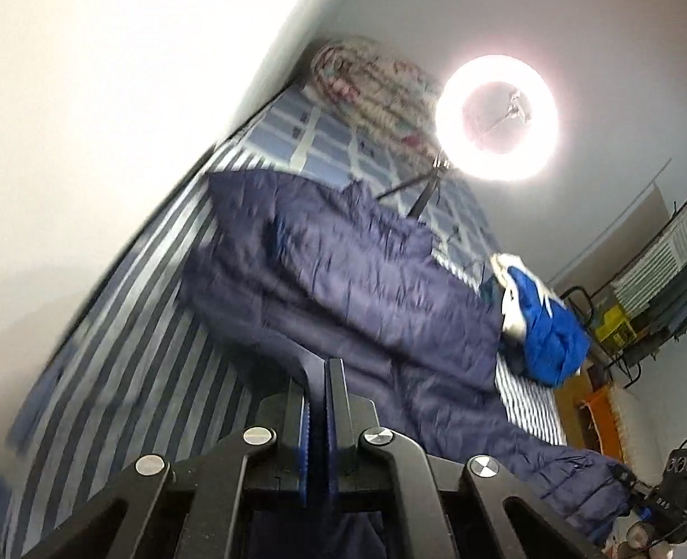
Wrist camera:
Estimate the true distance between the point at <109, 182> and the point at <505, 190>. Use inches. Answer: 71.2 in
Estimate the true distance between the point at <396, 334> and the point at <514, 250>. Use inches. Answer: 67.5 in
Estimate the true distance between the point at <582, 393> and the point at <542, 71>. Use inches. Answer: 71.1 in
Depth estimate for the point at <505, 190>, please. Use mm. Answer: 1643 mm
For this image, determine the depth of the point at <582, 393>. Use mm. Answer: 1658 mm
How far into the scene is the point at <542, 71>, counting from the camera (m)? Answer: 1.195 m
